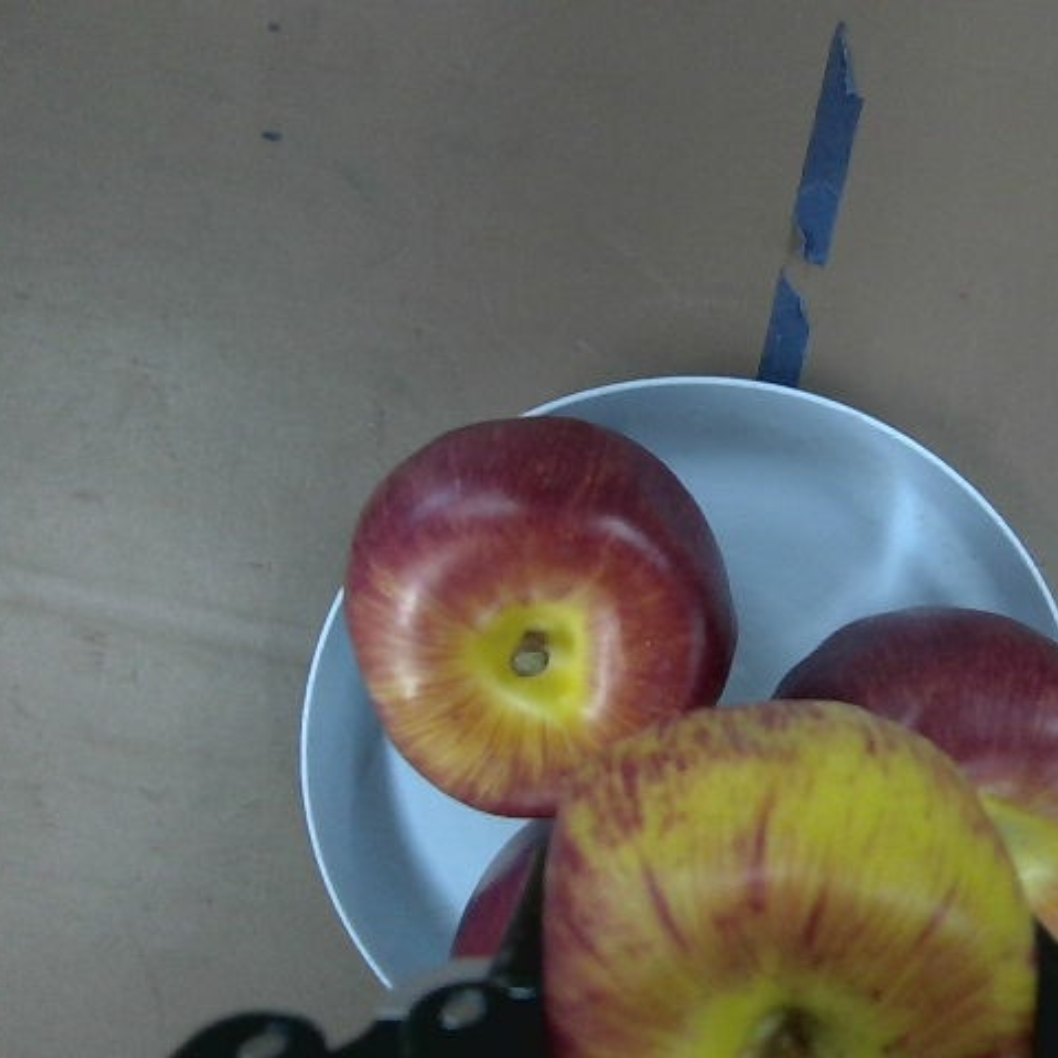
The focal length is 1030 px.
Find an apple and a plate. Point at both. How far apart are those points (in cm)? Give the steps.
Apple: pixel (536, 589), depth ≈ 17.9 cm
Plate: pixel (840, 523), depth ≈ 24.4 cm
Gap across the image ≈ 6.4 cm
Depth gap = 24.4 - 17.9 = 6.5 cm
Straight-line distance = √(gap across the image² + depth gap²) = √(6.4² + 6.5²) = 9.1 cm
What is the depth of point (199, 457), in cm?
24.7
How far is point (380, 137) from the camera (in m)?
0.24
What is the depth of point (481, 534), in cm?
17.8
